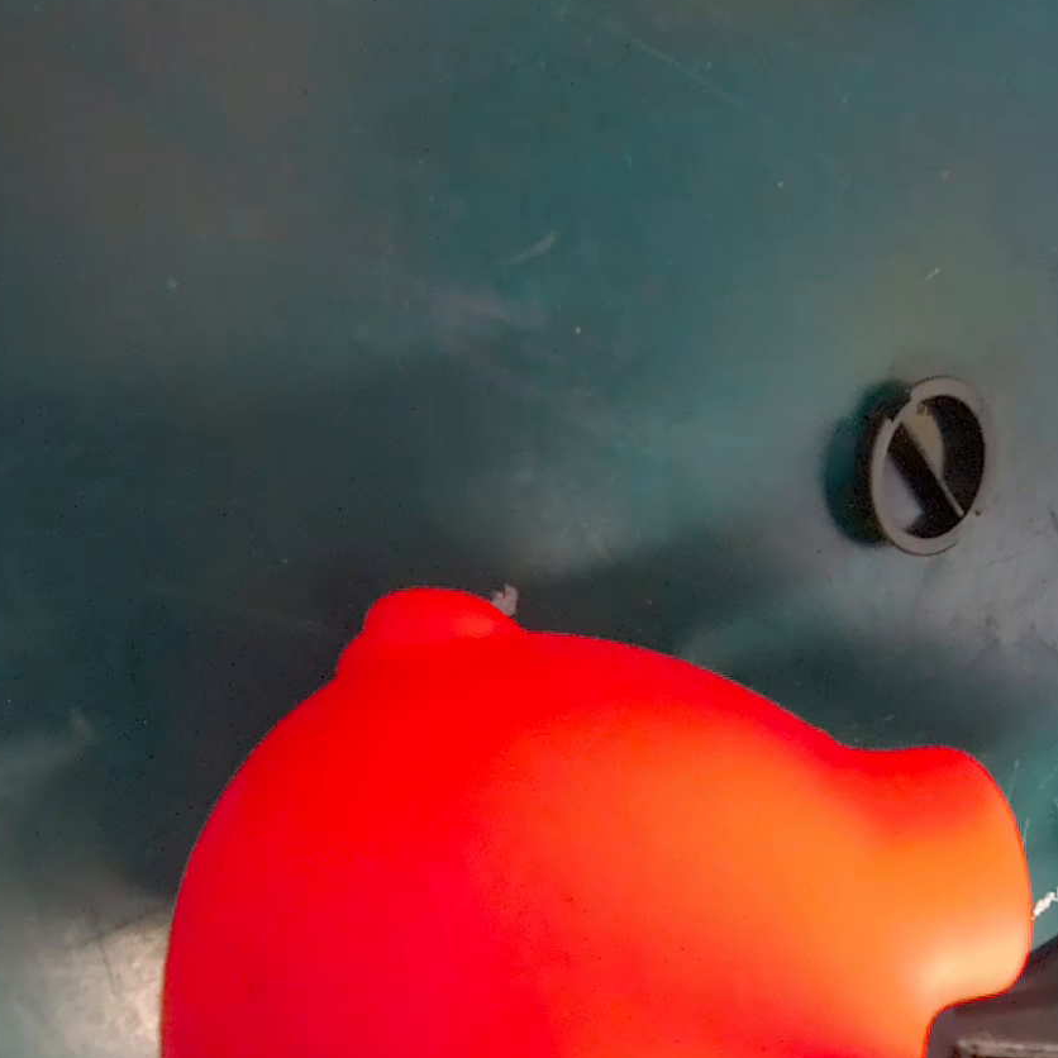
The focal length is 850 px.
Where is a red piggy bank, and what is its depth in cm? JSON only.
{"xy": [580, 933], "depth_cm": 8.7}
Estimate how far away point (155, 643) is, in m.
0.139
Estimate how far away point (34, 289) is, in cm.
12.2
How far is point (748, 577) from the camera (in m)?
0.179
